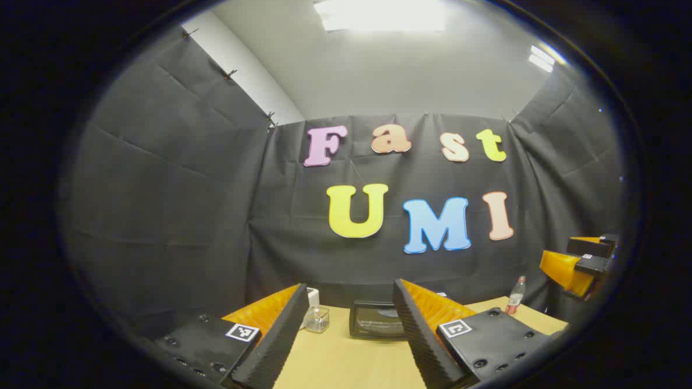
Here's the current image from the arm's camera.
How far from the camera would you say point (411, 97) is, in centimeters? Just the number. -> 219.2
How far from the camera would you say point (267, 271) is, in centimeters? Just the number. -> 96.2
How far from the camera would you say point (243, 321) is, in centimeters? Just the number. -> 7.3
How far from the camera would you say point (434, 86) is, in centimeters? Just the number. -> 189.4
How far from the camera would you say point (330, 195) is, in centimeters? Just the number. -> 110.2
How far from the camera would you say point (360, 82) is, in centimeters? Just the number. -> 212.3
